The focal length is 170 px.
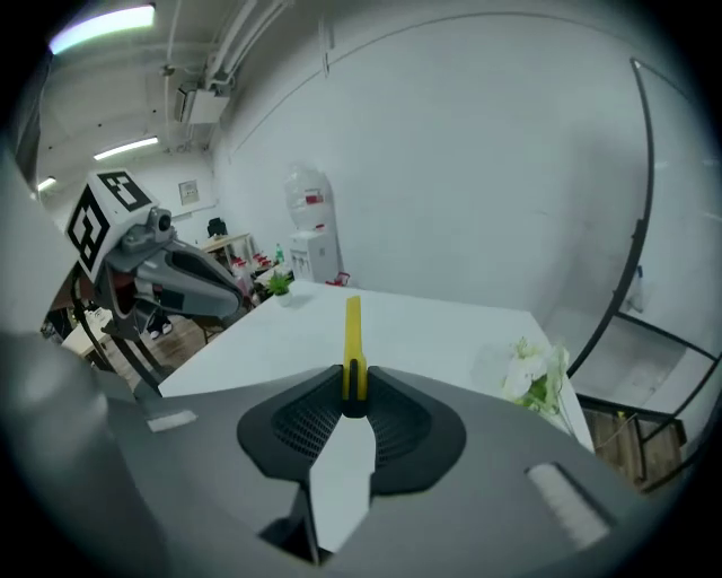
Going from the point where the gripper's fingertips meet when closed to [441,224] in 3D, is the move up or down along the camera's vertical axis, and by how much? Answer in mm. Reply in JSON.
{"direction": "up", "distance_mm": 371}

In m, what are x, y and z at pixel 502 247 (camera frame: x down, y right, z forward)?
(-0.176, 0.686, 0.677)

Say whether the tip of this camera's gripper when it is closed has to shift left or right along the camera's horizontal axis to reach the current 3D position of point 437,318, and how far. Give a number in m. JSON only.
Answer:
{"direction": "right", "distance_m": 0.222}

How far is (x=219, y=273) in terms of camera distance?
0.151 metres

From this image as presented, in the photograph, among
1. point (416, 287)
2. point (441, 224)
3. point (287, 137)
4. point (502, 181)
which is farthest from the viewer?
point (287, 137)

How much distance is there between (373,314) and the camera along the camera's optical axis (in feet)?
1.603

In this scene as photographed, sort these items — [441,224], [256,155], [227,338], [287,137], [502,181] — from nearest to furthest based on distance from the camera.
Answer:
[227,338]
[502,181]
[441,224]
[287,137]
[256,155]

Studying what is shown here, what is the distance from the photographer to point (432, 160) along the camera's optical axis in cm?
71.1

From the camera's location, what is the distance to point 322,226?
1250 mm

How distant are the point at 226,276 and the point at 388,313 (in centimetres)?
41.2

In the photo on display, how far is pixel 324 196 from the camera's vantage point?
116.9cm

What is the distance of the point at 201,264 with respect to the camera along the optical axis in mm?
140

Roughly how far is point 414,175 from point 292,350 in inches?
37.85

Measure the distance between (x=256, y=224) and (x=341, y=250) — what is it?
5.671 ft

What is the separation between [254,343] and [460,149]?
1100 millimetres

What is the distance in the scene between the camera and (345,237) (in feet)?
4.200

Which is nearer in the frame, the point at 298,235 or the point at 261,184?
the point at 298,235

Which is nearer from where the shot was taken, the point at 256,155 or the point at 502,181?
the point at 502,181

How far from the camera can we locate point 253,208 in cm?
210.9

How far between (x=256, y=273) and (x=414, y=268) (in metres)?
1.429

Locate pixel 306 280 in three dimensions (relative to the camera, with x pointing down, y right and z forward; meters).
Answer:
(-0.031, -0.441, 1.356)

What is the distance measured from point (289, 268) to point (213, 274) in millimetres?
1487

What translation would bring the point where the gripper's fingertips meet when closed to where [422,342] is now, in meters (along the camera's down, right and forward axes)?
(0.085, 0.154, 0.275)

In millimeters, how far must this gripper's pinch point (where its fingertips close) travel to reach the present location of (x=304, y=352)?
307

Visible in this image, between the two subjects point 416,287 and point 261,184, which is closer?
point 416,287

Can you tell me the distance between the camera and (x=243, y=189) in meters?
2.123

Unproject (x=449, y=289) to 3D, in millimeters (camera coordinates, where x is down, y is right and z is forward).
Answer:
(31, 523, 938)
